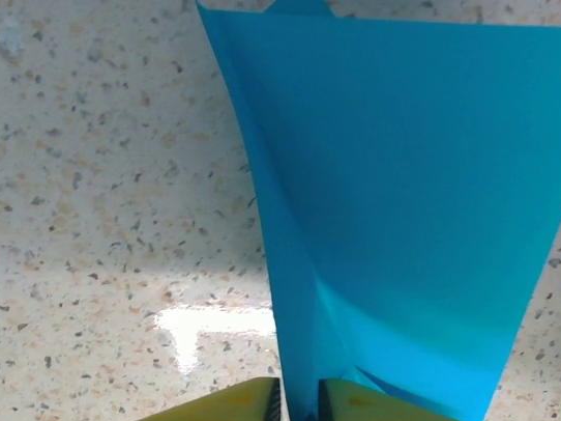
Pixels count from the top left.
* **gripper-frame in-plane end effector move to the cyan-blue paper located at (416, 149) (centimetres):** right: 3.3, up: 4.6
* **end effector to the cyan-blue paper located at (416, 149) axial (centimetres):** 4.8
